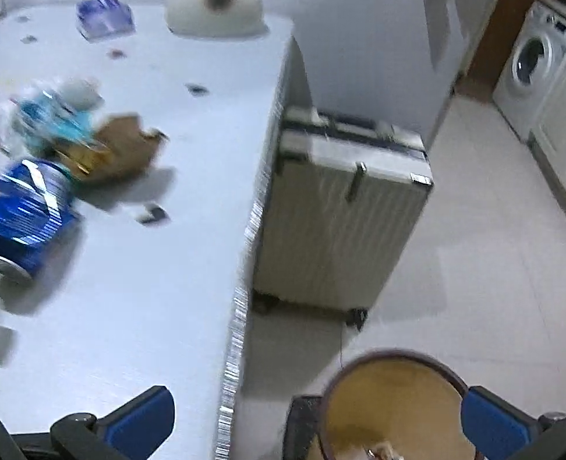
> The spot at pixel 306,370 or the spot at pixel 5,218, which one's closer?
The spot at pixel 5,218 is the nearer one.
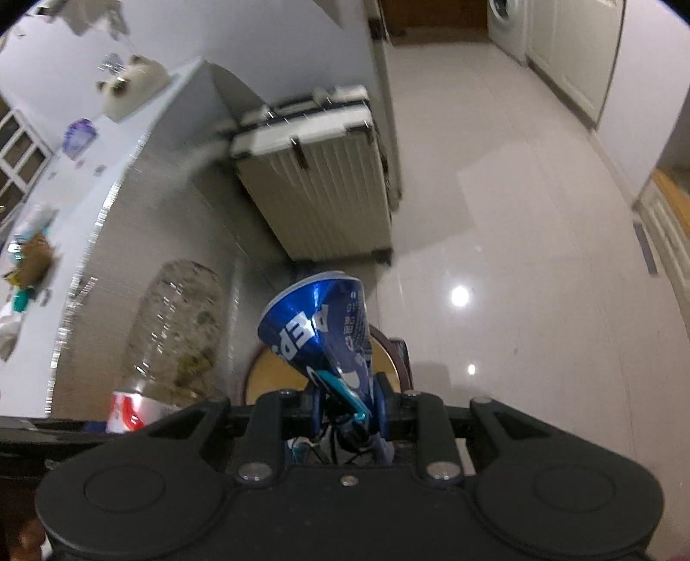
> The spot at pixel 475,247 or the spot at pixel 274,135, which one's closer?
The spot at pixel 274,135 is the nearer one.
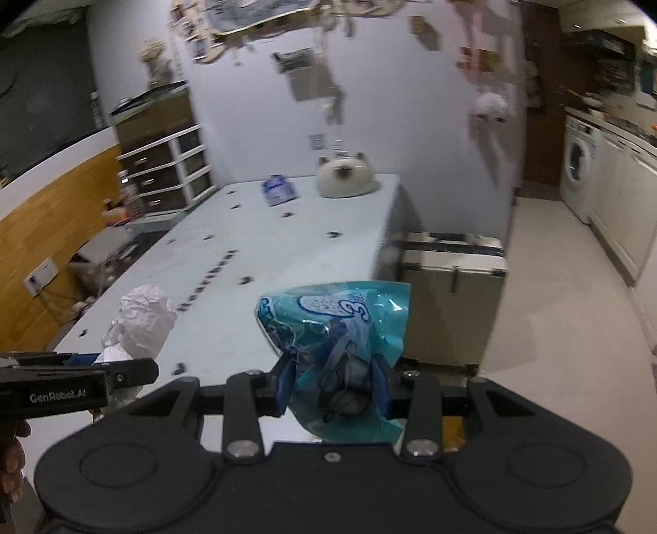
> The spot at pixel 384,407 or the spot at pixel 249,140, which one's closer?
The spot at pixel 384,407 is the nearer one.
